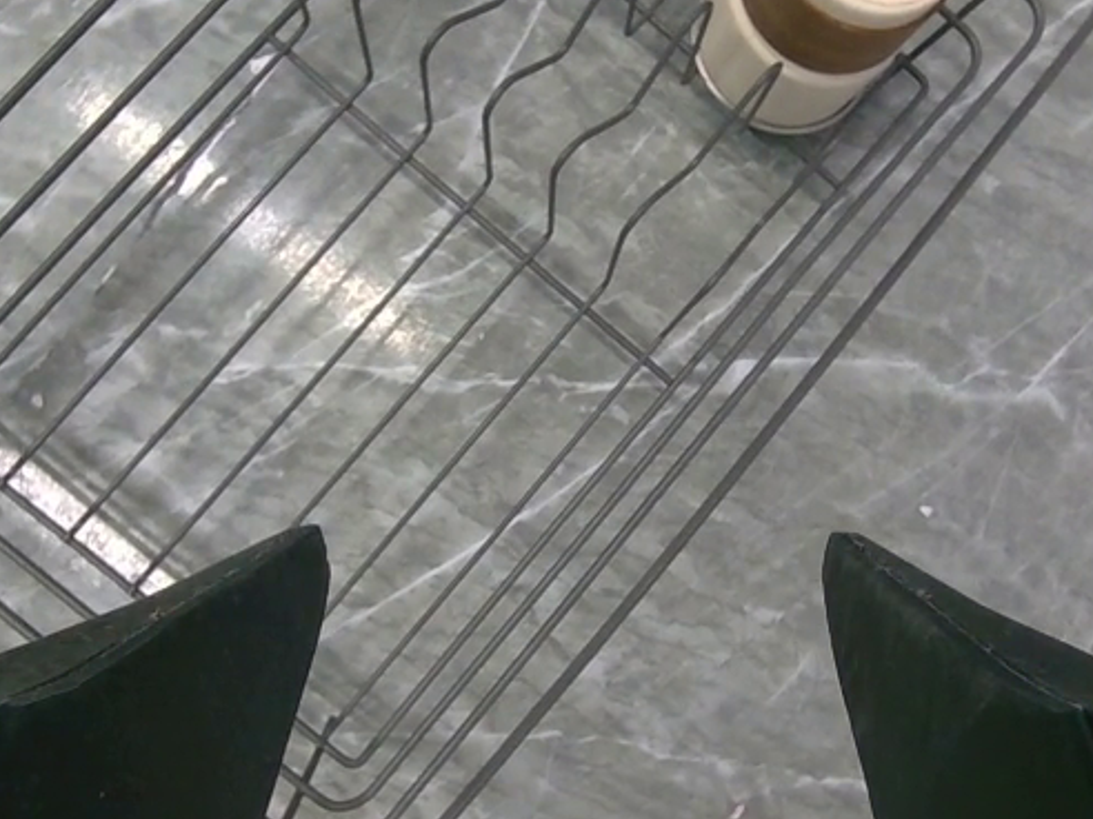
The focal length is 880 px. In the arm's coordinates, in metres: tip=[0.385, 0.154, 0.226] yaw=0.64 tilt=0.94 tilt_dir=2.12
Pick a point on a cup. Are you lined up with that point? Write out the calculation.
Cup: pixel (829, 5)
Going straight down, the gripper lands at: (534, 516)
Gap right in the picture ≈ 0.089 m
Gap up in the picture ≈ 0.165 m
Picture right, in the arm's axes = (cos(yaw), sin(yaw)) = (cos(0.64), sin(0.64)) = (0.802, 0.597)
Picture up, in the arm's axes = (-sin(yaw), cos(yaw)) = (-0.597, 0.802)
Move = gap right × picture right + gap up × picture up = 0.089 × (0.802, 0.597) + 0.165 × (-0.597, 0.802) = (-0.027, 0.185) m
Goal = tip + move = (0.385, 0.154) + (-0.027, 0.185) = (0.358, 0.339) m
Length of the move = √((-0.027)² + 0.185²) = 0.187 m
Lined up (within 0.02 m)? 0.187 ≥ 0.02, so no
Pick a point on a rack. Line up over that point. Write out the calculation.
Rack: pixel (432, 314)
Going straight down, the gripper lands at: (534, 516)
Gap right in the picture ≈ -0.043 m
Gap up in the picture ≈ 0.083 m
Picture right, in the arm's axes = (cos(yaw), sin(yaw)) = (cos(0.64), sin(0.64)) = (0.802, 0.597)
Picture up, in the arm's axes = (-sin(yaw), cos(yaw)) = (-0.597, 0.802)
Move = gap right × picture right + gap up × picture up = -0.043 × (0.802, 0.597) + 0.083 × (-0.597, 0.802) = (-0.084, 0.041) m
Goal = tip + move = (0.385, 0.154) + (-0.084, 0.041) = (0.301, 0.195) m
Length of the move = √((-0.084)² + 0.041²) = 0.093 m
Lined up before moving (within 0.02 m)? 0.093 ≥ 0.02, so no
